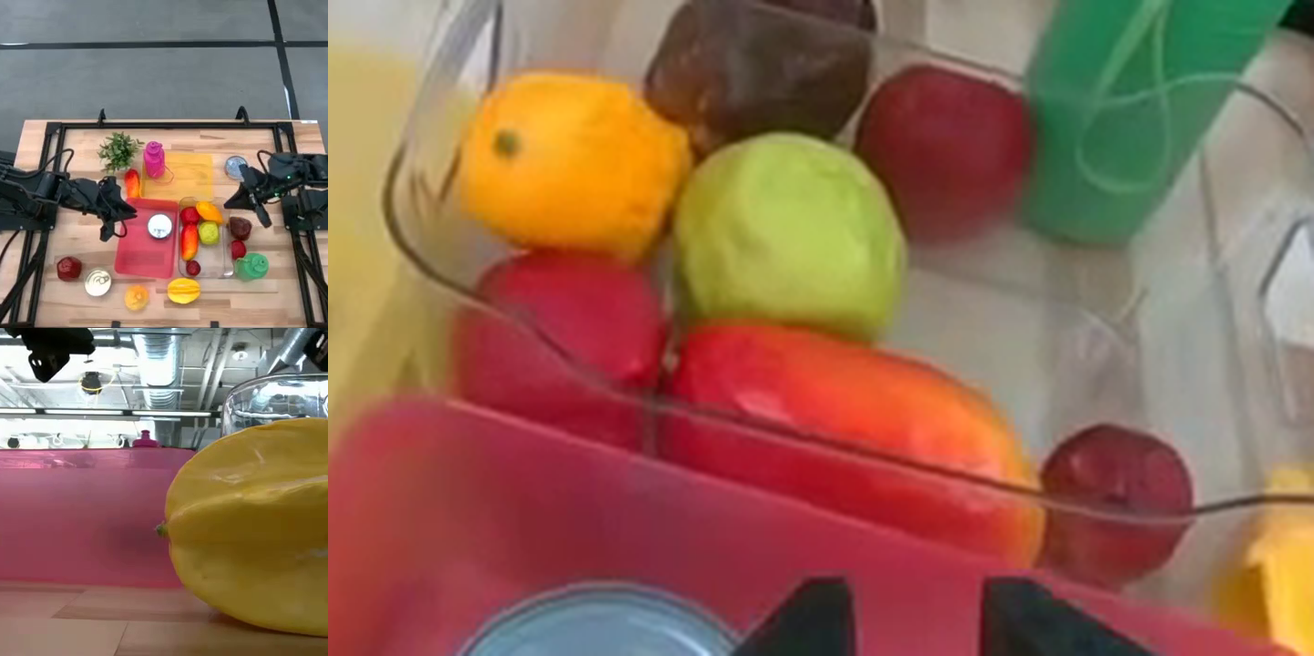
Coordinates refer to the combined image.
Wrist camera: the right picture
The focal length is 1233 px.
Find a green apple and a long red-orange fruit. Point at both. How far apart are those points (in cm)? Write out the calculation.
Green apple: pixel (781, 233), depth ≈ 35.8 cm
Long red-orange fruit: pixel (849, 422), depth ≈ 33.3 cm
Offset across the image ≈ 5.8 cm
Depth offset = 35.8 - 33.3 = 2.5 cm
Straight-line distance = sqrt(offset across the image^2 + depth offset^2) = sqrt(5.8^2 + 2.5^2) = 6.3 cm
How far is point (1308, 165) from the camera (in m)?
0.379
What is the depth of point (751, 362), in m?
0.340
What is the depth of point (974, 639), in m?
0.328
